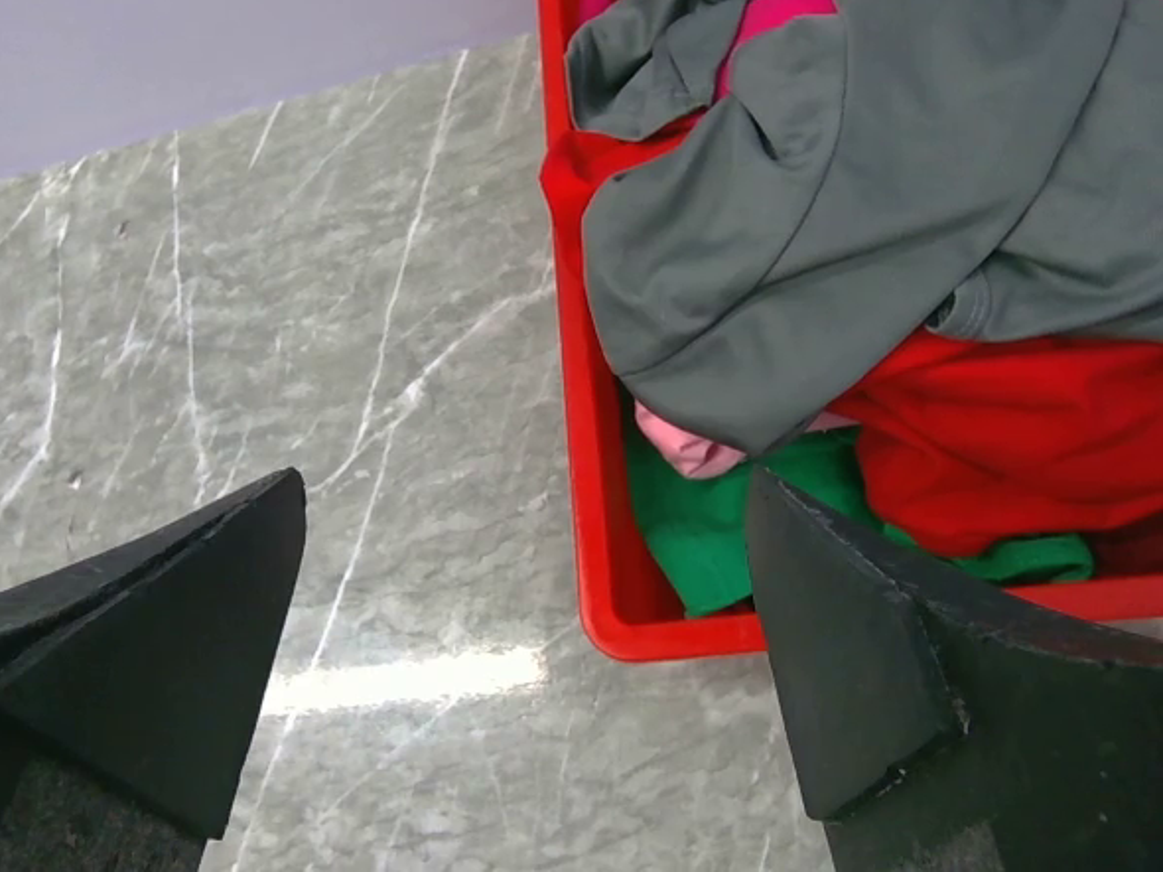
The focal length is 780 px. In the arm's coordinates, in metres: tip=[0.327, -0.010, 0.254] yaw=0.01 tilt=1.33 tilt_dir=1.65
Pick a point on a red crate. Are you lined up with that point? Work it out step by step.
Red crate: pixel (631, 610)
Where the gripper would land, going straight down: (649, 627)
Error right in the image ≈ -0.009 m
Error up in the image ≈ 0.009 m
Image right, in the arm's axes = (cos(yaw), sin(yaw)) = (cos(0.01), sin(0.01)) = (1.000, 0.010)
Image up, in the arm's axes = (-sin(yaw), cos(yaw)) = (-0.010, 1.000)
Move = error right × image right + error up × image up = -0.009 × (1.000, 0.010) + 0.009 × (-0.010, 1.000) = (-0.009, 0.009) m
Target = tip + move = (0.327, -0.010) + (-0.009, 0.009) = (0.318, -0.001) m
Distance to move = √((-0.009)² + 0.009²) = 0.013 m
Lined up (within 0.02 m)? 0.013 < 0.02, so yes
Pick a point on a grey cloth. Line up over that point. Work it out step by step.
Grey cloth: pixel (947, 143)
Where the gripper would land, going straight down: (649, 627)
Error right in the image ≈ 0.126 m
Error up in the image ≈ 0.158 m
Image right, in the arm's axes = (cos(yaw), sin(yaw)) = (cos(0.01), sin(0.01)) = (1.000, 0.010)
Image up, in the arm's axes = (-sin(yaw), cos(yaw)) = (-0.010, 1.000)
Move = error right × image right + error up × image up = 0.126 × (1.000, 0.010) + 0.158 × (-0.010, 1.000) = (0.124, 0.159) m
Target = tip + move = (0.327, -0.010) + (0.124, 0.159) = (0.451, 0.149) m
Distance to move = √(0.124² + 0.159²) = 0.202 m
Lined up before moving (within 0.02 m)? 0.202 ≥ 0.02, so no
